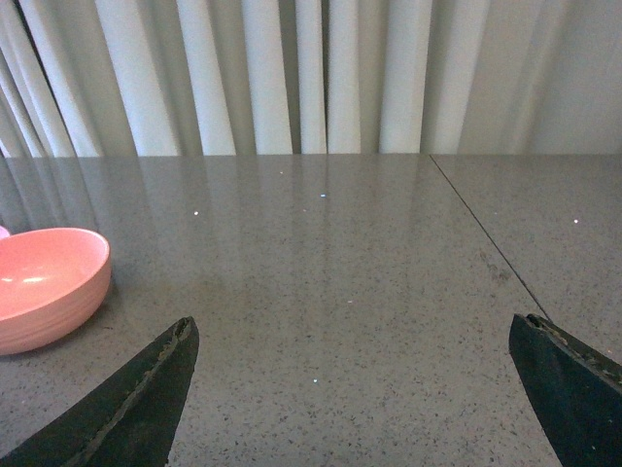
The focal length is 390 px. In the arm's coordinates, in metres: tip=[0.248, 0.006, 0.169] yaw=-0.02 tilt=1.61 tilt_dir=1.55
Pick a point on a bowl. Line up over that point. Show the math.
Bowl: at (44, 287)
Where the gripper would land: below the picture
Offset right in the picture ~ -0.268 m
Offset up in the picture ~ 0.224 m
Picture right, in the arm's axes = (cos(yaw), sin(yaw)) = (cos(-0.02), sin(-0.02)) = (1.000, -0.020)
Picture up, in the arm's axes = (-sin(yaw), cos(yaw)) = (0.020, 1.000)
Move = offset right * picture right + offset up * picture up = -0.268 * (1.000, -0.020) + 0.224 * (0.020, 1.000) = (-0.264, 0.229) m
Goal = tip + move = (0.248, 0.006) + (-0.264, 0.229) = (-0.016, 0.235) m
Length of the move = sqrt((-0.264)**2 + 0.229**2) = 0.349 m
Lined up before moving (within 0.02 m)? 0.349 >= 0.02, so no
